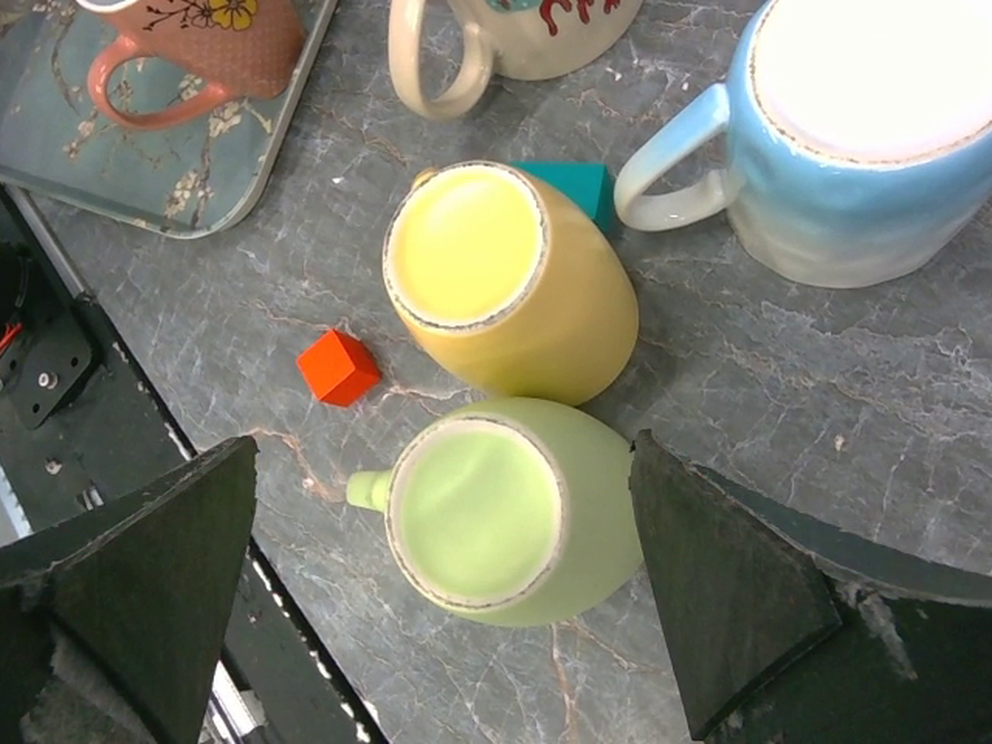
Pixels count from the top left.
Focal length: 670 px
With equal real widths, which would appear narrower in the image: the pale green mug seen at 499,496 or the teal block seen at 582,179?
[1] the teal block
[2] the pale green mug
1
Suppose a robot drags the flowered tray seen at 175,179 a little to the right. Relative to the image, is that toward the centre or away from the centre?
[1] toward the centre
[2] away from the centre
1
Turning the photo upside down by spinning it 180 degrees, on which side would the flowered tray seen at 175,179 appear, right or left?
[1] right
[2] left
1
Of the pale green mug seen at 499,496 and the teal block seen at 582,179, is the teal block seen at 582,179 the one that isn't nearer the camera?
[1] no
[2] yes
2
